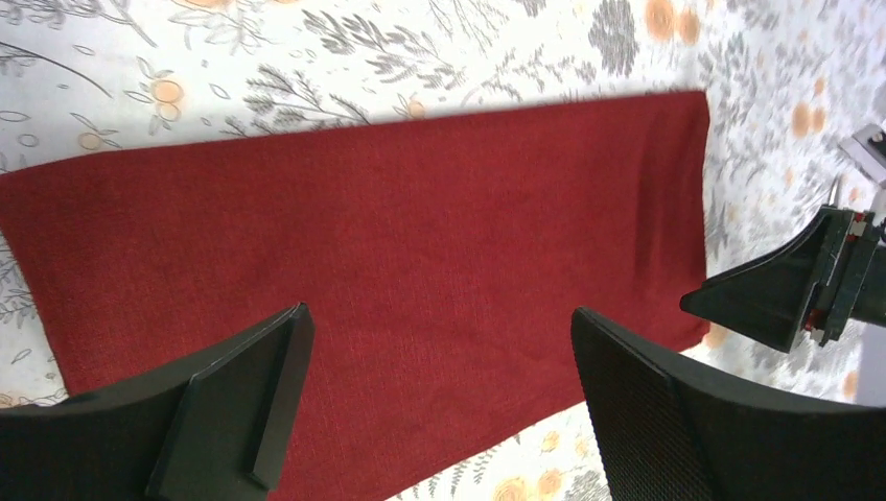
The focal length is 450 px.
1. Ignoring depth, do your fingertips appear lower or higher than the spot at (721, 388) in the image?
higher
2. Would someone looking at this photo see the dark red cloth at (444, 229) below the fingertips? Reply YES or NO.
NO
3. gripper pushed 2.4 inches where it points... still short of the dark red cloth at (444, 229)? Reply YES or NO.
YES
